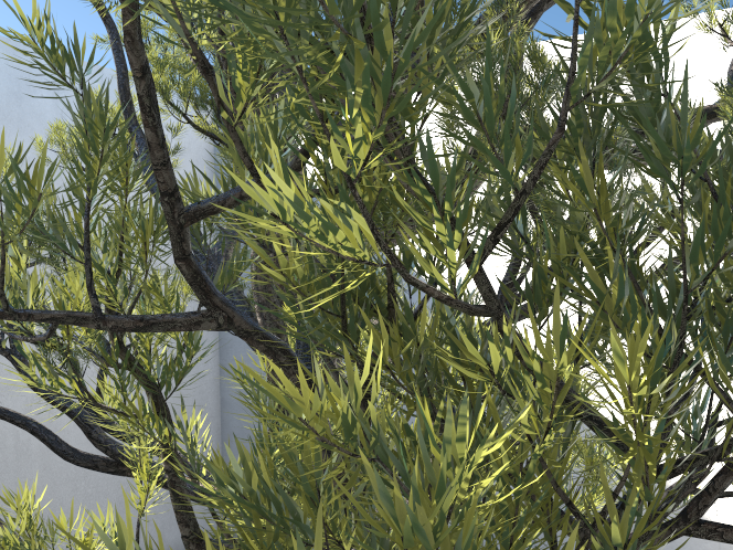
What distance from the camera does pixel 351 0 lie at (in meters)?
0.24

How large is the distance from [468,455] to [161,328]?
0.21 metres

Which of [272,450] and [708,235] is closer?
[708,235]

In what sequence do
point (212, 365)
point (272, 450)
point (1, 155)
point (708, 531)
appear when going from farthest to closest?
point (212, 365) → point (272, 450) → point (1, 155) → point (708, 531)

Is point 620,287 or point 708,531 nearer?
point 620,287

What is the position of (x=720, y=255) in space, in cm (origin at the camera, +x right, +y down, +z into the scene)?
(11, -1, 30)

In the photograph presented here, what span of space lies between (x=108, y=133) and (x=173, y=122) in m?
5.63

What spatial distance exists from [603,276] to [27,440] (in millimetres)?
4881

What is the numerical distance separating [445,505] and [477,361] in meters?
0.08

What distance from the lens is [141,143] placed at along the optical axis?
2.14 meters

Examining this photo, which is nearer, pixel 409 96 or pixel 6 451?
pixel 409 96

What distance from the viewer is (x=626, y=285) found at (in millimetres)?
306

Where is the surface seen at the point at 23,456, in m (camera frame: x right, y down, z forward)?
(-1.69, 0.90, 4.82)

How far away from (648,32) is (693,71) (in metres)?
4.78

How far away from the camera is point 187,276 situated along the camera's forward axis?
469 mm

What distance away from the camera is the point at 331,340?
387mm

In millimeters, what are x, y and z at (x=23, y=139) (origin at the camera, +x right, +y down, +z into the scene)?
(-1706, -670, 4957)

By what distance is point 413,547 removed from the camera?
0.23 meters

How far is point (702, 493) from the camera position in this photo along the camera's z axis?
319 mm

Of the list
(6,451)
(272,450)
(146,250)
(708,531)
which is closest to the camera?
(708,531)

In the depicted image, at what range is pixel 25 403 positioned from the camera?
15.9 feet

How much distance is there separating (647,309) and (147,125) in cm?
23

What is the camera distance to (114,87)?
552 centimetres
